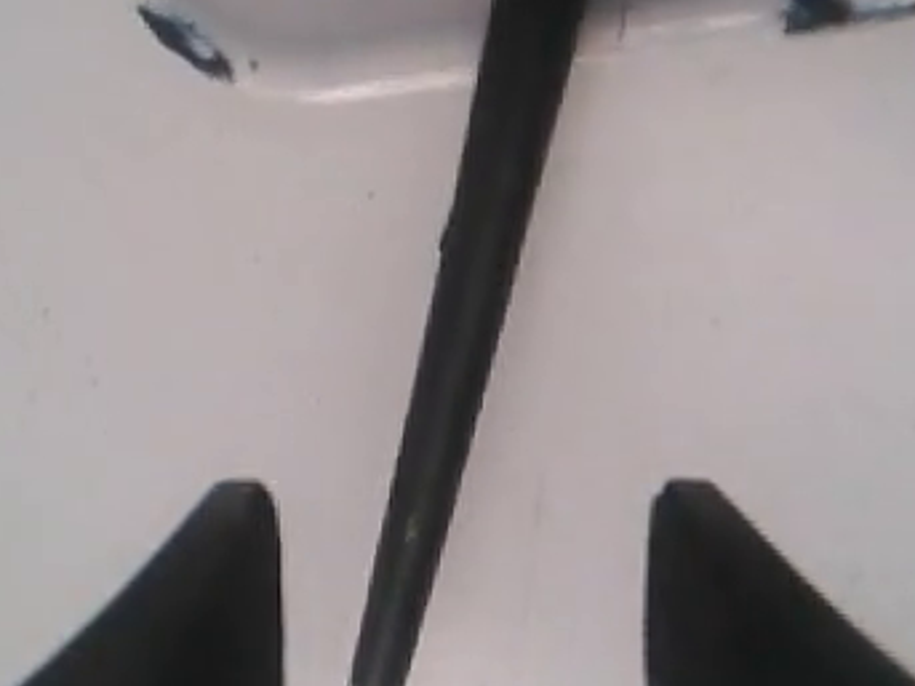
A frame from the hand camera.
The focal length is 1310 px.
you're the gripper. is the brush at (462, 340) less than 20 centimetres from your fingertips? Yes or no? Yes.
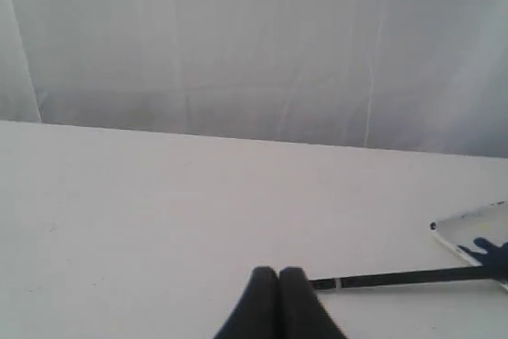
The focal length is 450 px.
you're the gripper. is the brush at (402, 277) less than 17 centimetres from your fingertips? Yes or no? No.
